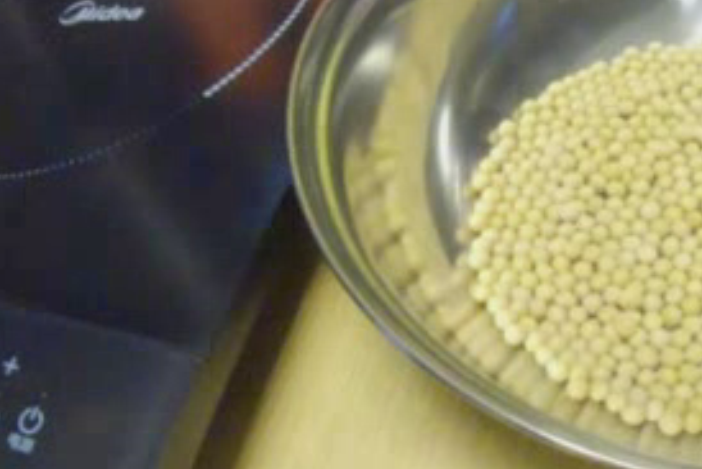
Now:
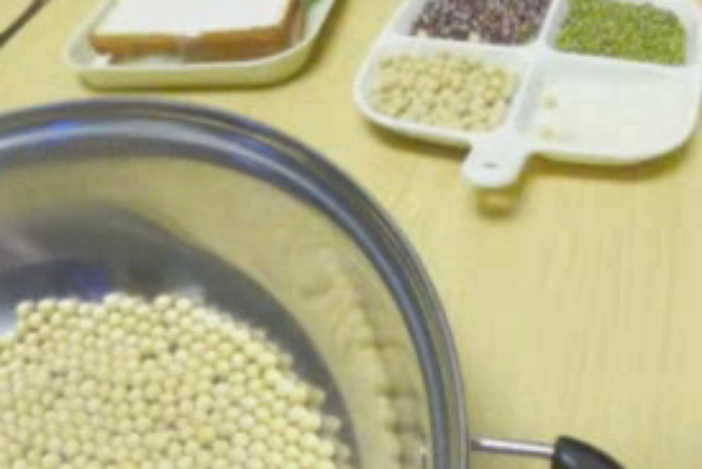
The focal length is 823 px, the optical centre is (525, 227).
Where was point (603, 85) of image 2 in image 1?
out of view
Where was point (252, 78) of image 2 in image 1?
out of view
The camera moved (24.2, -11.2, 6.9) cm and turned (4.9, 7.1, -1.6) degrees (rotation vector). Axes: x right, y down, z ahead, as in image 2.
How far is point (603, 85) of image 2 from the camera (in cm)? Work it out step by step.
Same point in image 1: out of view, so can't triangulate
Depth ≈ 38.4 cm
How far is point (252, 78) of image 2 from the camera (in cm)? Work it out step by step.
Same point in image 1: out of view, so can't triangulate
Depth ≈ 40.0 cm
